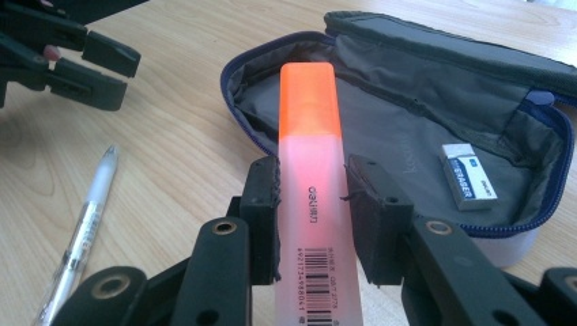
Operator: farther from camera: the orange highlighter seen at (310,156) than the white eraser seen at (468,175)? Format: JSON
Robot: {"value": false}
